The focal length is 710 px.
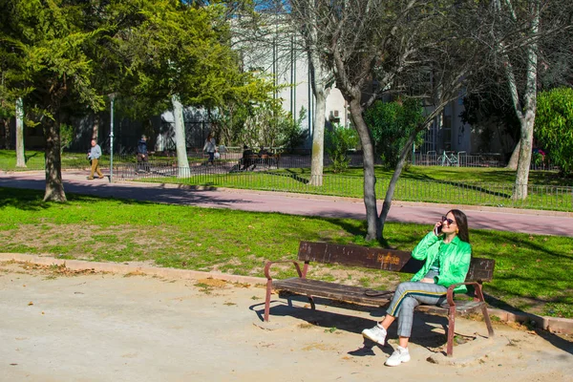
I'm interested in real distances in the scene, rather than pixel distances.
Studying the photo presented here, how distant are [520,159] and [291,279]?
52.2ft

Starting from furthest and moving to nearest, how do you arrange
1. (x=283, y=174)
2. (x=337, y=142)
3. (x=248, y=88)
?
(x=337, y=142) > (x=283, y=174) > (x=248, y=88)

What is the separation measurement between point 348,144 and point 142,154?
9850 millimetres

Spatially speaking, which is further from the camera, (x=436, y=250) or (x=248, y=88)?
(x=248, y=88)

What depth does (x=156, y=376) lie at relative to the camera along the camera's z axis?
6125mm

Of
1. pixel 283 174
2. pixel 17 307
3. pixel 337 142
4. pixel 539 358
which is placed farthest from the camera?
pixel 337 142

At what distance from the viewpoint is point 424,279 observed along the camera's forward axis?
7.26 meters

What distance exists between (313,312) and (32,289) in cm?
396

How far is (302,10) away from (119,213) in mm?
6321

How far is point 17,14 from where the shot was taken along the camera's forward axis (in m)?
14.4

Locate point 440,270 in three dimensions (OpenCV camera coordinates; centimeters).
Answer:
(155, 80, 712)

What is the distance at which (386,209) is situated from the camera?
1285 centimetres

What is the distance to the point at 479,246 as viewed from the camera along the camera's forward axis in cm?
1252

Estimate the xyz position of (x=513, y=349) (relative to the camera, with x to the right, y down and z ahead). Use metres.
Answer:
(2.27, 1.59, 7.08)

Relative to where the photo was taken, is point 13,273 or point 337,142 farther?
point 337,142

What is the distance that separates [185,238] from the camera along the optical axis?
1327 centimetres

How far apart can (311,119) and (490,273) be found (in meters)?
39.6

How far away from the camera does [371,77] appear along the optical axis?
2280cm

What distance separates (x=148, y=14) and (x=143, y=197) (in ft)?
25.7

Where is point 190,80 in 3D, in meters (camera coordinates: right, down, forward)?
(-2.26, -2.59, 16.59)

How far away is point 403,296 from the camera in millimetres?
6840

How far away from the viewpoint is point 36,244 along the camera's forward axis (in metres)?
12.9

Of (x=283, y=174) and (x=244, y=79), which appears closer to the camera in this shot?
(x=244, y=79)
